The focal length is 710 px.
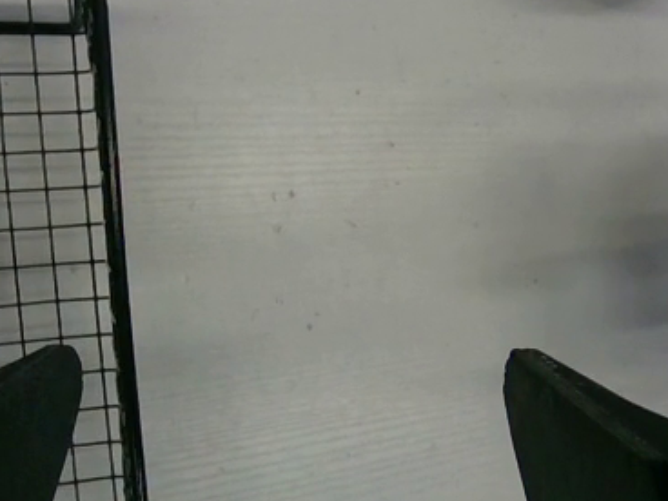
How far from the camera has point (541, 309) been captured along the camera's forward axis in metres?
0.353

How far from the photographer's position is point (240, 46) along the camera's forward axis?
0.299 meters

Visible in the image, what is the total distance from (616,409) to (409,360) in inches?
8.86

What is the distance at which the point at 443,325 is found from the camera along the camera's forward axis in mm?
334

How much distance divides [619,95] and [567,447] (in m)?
0.296

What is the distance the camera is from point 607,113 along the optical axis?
1.192 feet

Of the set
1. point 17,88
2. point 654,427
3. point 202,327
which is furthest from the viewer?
point 202,327

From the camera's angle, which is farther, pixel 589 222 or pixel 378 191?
pixel 589 222

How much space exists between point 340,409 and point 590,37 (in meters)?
0.221

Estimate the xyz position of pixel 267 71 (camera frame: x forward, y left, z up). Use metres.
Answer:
(0.303, 0.028, 0.075)

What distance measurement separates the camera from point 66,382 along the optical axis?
14.2 cm

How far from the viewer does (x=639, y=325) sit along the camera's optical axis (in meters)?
0.374

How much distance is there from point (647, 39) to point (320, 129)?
0.186 m

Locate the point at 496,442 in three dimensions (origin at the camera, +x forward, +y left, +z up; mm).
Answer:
(346, -80, -94)

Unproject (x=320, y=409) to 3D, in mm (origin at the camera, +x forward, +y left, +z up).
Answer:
(314, 6, -71)

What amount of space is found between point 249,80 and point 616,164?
19.3 centimetres

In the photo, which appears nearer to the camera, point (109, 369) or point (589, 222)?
point (109, 369)

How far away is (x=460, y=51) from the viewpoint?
1.095 feet

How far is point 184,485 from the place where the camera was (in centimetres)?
29.4

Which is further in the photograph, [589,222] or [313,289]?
[589,222]

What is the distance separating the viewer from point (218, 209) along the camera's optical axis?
0.297 meters

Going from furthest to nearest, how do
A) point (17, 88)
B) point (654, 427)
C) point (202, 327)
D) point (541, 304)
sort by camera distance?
point (541, 304) > point (202, 327) > point (17, 88) > point (654, 427)

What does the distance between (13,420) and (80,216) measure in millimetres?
173
